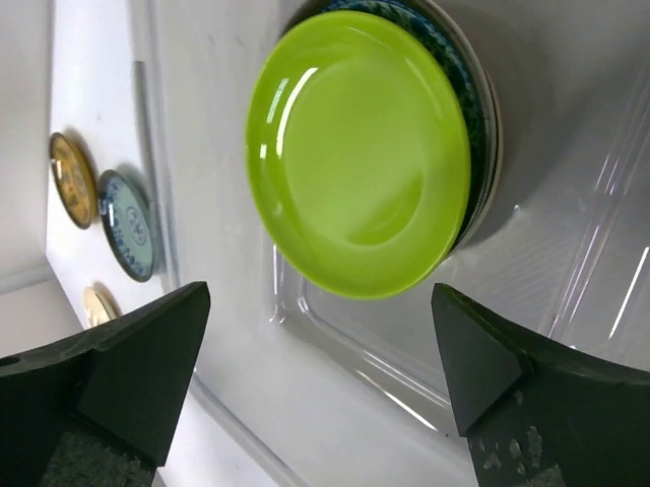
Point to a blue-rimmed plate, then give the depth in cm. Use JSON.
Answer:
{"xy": [447, 56], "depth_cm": 16.0}

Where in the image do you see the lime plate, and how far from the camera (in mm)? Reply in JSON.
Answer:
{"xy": [362, 152], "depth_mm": 207}

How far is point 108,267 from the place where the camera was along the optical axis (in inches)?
25.70

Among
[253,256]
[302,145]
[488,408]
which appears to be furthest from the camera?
[253,256]

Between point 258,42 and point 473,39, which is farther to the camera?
point 258,42

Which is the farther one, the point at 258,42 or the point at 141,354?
the point at 258,42

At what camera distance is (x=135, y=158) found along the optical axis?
47.7 cm

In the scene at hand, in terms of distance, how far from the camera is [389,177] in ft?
0.66

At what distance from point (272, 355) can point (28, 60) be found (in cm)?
55.4

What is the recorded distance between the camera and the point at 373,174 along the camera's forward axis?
206 millimetres

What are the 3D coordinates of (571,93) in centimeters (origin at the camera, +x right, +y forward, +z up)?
(10.7, 17.7, 6.6)

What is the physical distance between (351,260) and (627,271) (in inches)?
5.26

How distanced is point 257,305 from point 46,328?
0.80 metres

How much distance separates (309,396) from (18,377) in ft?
0.92

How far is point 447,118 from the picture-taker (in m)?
0.16

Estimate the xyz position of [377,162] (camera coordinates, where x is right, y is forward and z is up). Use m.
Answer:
(0.022, 0.203, 0.040)

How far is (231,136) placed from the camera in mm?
344

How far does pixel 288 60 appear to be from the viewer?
20.9cm

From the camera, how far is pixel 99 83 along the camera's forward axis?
0.49m
